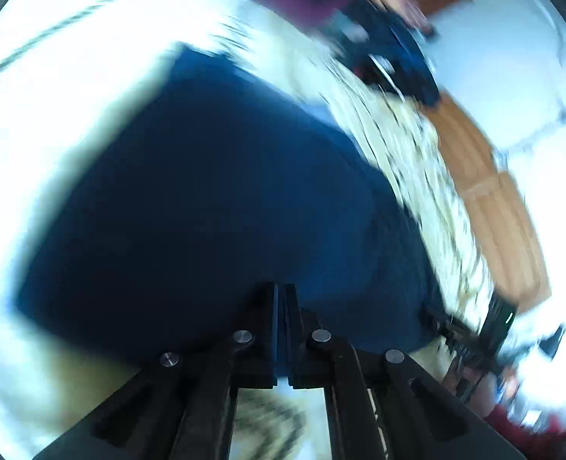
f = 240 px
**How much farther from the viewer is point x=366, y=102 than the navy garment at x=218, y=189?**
My estimate is 81.3 cm.

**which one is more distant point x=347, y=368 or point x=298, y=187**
Point x=298, y=187, I'd say.

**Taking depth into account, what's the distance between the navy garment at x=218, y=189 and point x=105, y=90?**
Just about 11.5 cm.

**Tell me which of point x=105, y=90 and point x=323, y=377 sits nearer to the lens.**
Point x=323, y=377 sits closer.

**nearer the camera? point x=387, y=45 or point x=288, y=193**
Point x=288, y=193, it seems.

